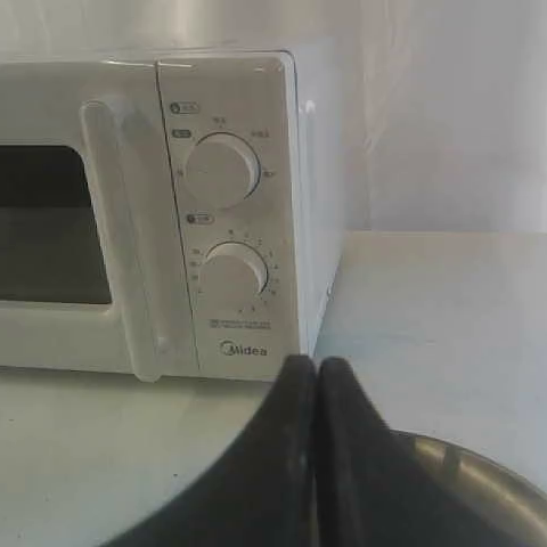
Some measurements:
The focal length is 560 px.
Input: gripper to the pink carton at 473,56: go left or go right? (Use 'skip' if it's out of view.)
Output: skip
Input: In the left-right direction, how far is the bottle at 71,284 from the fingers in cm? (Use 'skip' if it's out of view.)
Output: skip
